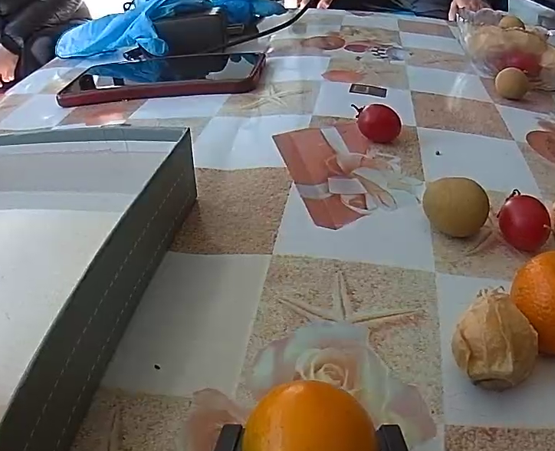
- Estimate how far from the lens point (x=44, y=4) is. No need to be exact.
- around 108 cm
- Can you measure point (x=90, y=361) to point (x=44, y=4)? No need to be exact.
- around 130 cm
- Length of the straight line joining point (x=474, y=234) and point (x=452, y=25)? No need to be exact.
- around 44 cm
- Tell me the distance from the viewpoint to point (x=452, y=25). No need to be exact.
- around 53 cm
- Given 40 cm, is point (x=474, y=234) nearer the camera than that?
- yes
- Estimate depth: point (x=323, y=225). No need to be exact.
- around 20 cm
